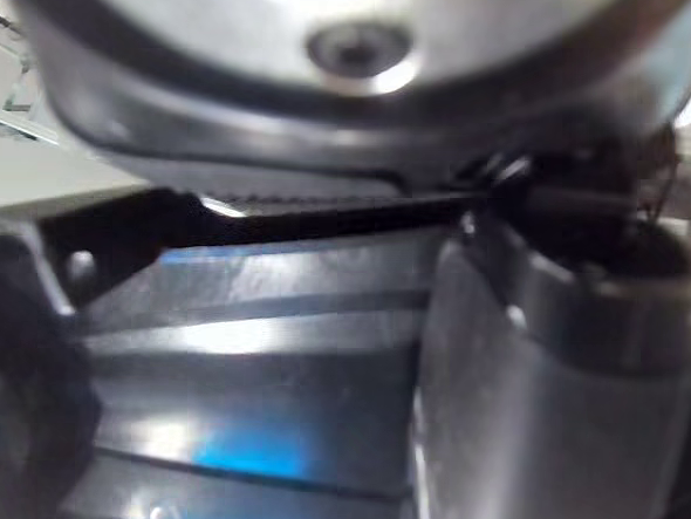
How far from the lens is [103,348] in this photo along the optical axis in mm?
163

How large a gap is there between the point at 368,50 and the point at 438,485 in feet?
0.228

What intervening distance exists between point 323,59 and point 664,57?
3.9 centimetres

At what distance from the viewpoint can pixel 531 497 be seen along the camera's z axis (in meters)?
0.043

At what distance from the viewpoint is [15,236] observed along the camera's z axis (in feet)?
0.296

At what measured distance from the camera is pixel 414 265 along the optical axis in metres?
0.099

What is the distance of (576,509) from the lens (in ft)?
0.137

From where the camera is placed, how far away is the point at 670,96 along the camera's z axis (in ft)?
0.141

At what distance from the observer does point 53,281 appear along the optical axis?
87mm

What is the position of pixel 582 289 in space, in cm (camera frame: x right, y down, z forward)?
(2.5, 0.3, 3.7)

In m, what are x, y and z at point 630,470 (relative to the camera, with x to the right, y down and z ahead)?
(0.035, 0.026, 0.041)

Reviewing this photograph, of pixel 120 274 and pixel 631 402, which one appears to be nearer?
pixel 631 402

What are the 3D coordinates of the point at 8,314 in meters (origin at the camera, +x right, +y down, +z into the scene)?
(-0.113, 0.019, 0.117)

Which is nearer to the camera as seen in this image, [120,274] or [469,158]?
[469,158]

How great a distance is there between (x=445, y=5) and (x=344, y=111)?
1.6cm

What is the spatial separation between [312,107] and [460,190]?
25 mm

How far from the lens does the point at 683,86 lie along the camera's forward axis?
0.042 meters

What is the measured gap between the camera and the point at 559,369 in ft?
0.130

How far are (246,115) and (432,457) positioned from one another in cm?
6.6

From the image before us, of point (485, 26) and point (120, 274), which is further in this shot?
point (120, 274)
